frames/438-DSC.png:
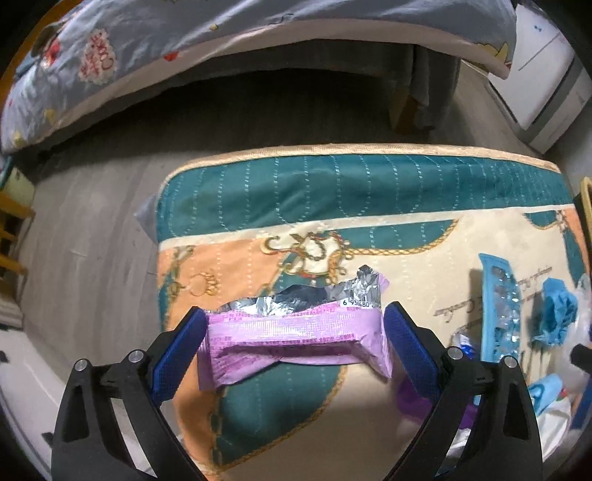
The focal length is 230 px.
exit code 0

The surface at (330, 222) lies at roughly 5 inches from the camera.
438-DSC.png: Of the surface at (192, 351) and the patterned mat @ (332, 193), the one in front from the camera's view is the surface at (192, 351).
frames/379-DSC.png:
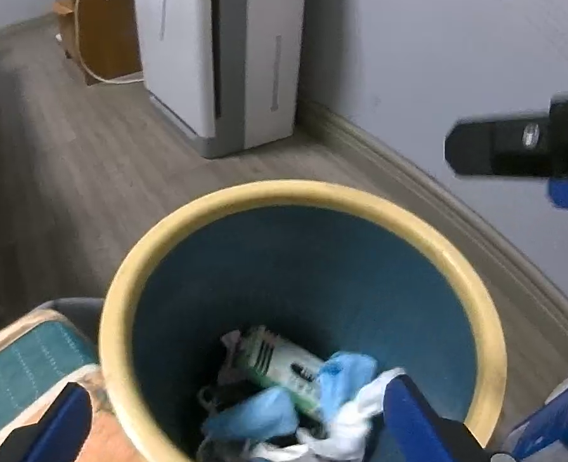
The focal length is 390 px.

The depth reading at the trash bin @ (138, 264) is 9 inches.
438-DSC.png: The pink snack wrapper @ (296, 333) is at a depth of 4 inches.
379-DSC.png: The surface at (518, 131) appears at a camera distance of 4 inches.
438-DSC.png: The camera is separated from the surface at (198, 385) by 4 inches.
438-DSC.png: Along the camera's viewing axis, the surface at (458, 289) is 5 inches out.
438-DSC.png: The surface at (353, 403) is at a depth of 4 inches.
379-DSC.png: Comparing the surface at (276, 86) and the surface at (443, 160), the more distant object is the surface at (276, 86).
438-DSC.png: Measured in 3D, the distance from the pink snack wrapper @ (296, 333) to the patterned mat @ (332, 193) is 3 inches.
